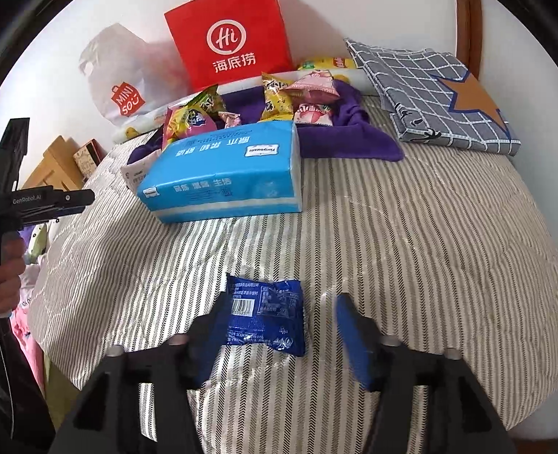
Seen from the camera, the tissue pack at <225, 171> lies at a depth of 0.17 metres.
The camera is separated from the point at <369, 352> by 0.07 metres.
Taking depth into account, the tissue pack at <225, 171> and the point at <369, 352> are 0.15 metres apart.
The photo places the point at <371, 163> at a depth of 0.23 metres.
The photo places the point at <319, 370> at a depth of 0.12 metres.
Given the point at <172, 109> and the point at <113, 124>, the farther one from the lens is the point at <113, 124>.
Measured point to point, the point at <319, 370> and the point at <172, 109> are 0.39 metres apart.
